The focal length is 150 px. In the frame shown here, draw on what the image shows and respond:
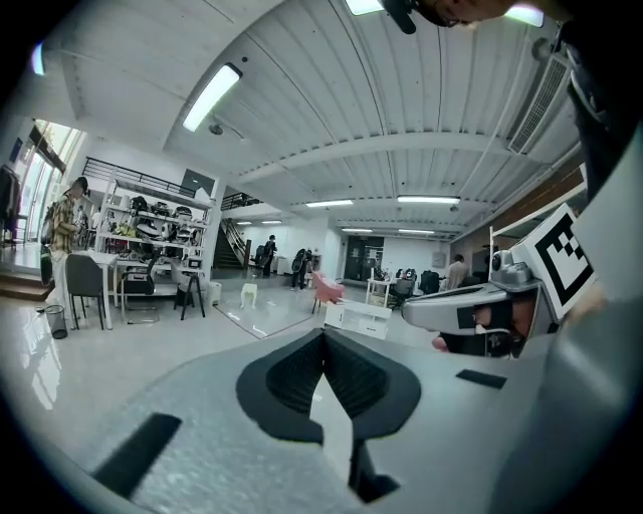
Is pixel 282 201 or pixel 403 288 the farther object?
pixel 282 201

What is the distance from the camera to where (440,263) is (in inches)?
189.88

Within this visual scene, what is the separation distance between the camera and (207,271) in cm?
270.9

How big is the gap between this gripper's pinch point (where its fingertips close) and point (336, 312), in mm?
2414

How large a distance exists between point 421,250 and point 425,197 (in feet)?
10.730

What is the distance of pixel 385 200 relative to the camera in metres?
3.616

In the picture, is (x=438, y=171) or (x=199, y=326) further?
(x=438, y=171)

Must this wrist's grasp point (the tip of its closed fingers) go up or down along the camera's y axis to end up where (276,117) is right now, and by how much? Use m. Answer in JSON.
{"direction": "up", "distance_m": 1.923}

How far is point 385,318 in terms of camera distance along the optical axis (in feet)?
6.700

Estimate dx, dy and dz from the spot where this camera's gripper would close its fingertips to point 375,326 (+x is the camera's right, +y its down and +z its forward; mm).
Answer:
(778, 1005, 1933)

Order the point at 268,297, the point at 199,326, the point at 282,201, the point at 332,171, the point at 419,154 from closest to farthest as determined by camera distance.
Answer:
the point at 199,326
the point at 419,154
the point at 332,171
the point at 268,297
the point at 282,201

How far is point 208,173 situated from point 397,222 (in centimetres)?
588.8

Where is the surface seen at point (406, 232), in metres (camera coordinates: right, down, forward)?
(3.082, -0.822, 5.089)

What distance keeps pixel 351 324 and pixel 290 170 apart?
10.519 feet

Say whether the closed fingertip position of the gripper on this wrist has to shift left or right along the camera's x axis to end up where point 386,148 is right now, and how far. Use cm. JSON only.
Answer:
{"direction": "right", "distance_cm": 87.0}

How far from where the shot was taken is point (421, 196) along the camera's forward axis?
8.203ft

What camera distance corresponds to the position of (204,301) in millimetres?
2357

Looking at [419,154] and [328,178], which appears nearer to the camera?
[419,154]

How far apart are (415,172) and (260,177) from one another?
123.00 inches

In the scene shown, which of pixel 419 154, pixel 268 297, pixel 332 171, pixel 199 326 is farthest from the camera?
pixel 268 297

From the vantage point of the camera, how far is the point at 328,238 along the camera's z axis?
5.215 meters

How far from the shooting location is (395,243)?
17.521ft

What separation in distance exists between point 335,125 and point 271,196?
3176 millimetres

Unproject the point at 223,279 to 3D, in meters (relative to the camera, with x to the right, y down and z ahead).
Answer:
(-2.506, 0.633, 3.470)

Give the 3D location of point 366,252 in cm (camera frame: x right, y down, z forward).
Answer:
(163.1, -9.0, 543.8)

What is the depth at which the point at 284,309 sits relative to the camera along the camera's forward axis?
2.949 m

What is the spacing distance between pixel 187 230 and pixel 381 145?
3548 mm
